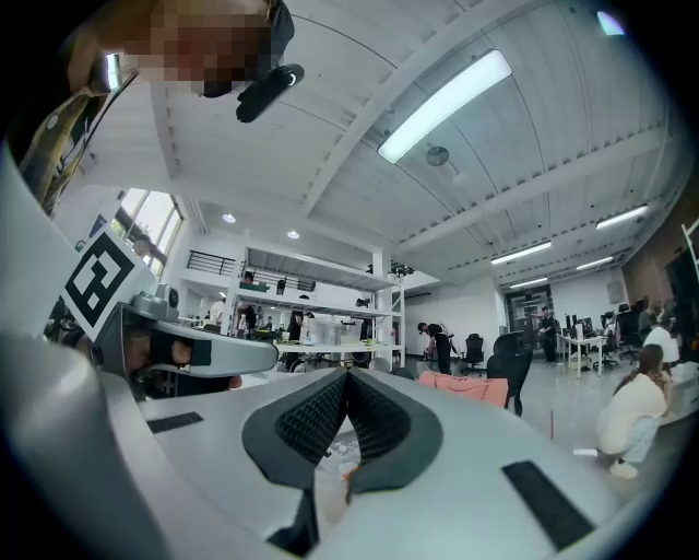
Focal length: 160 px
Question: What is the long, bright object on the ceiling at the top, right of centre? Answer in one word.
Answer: Light

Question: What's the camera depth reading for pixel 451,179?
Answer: 5.3 feet

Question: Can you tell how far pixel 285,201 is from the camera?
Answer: 6.9 feet

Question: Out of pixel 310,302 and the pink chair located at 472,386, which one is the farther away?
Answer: pixel 310,302

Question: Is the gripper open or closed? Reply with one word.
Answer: Closed

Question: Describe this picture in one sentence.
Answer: A fisheye view over a grey gripper with black ridged fingers shows a large white workspace with metal shelves, desks, chairs and several people.

